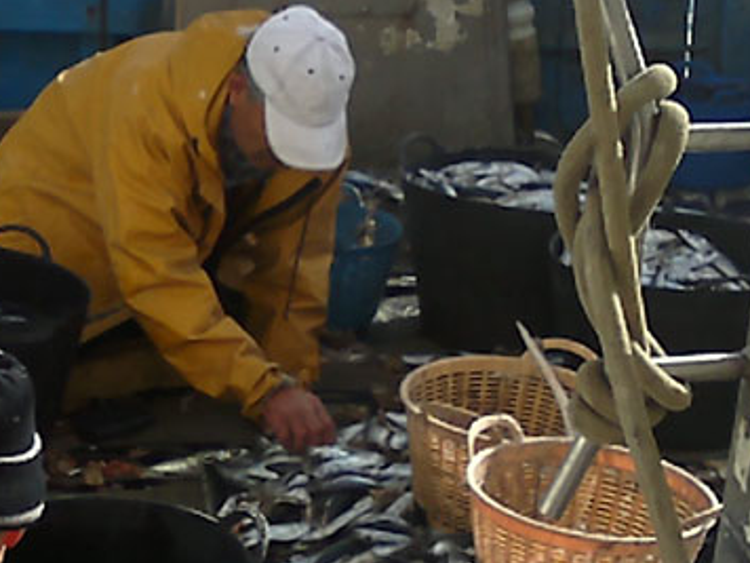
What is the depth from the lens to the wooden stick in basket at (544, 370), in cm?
492.2
